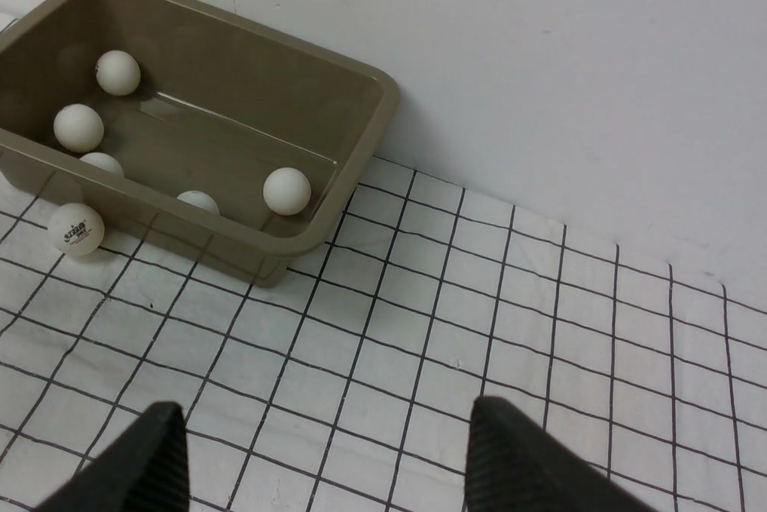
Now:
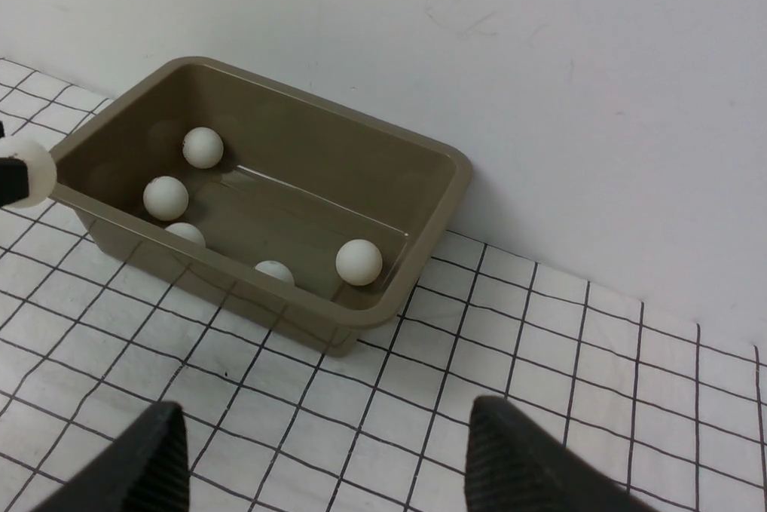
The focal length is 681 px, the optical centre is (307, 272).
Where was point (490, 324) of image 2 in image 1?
[418, 249]
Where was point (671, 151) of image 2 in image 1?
[593, 71]
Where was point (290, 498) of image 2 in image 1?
[218, 424]
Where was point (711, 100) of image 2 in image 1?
[631, 17]
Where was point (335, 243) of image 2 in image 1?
[262, 172]
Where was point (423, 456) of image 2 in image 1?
[351, 379]
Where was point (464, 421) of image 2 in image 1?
[393, 345]
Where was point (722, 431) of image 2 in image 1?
[636, 346]
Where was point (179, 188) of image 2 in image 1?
[93, 117]
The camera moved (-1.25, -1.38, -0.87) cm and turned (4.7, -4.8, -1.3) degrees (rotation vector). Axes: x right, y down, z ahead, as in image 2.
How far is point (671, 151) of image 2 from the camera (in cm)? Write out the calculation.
Same point in image 1: (593, 71)
Lens distortion: small
Corrected for the turn = (593, 71) rotated by (-4.7, 4.8, 1.3) degrees = (660, 131)
Disparity in y = 131 - 151 = -20 px
Pixels from centre = 131 - 272 = -141 px
Depth = (focal length * move down - pixels from centre * move ahead) / disparity = (681 * (-1.38) - (-141) * (-0.87)) / (-20) = (-939.78 - 122.67) / (-20) = -1062.45 / (-20) = 53.1 cm
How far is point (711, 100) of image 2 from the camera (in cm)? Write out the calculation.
Same point in image 1: (631, 17)
Lens distortion: small
Corrected for the turn = (631, 17) rotated by (-4.7, 4.8, 1.3) degrees = (699, 77)
Disparity in y = 77 - 100 = -23 px
Pixels from centre = 77 - 272 = -195 px
Depth = (focal length * move down - pixels from centre * move ahead) / disparity = (681 * (-1.38) - (-195) * (-0.87)) / (-23) = (-939.78 - 169.65) / (-23) = -1109.43 / (-23) = 48.2 cm
